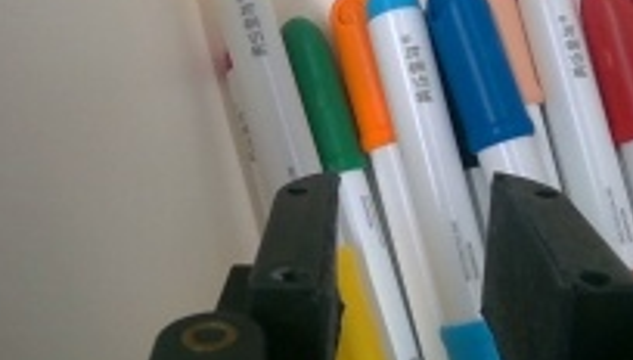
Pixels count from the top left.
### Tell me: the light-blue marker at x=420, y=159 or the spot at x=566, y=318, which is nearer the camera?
the spot at x=566, y=318

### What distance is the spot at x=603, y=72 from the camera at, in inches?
7.0 inches

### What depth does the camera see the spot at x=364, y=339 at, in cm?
17.5 centimetres

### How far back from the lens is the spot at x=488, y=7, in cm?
18.0 centimetres

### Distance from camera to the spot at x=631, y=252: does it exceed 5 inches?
yes

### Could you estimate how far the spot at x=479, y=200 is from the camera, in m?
0.178 metres

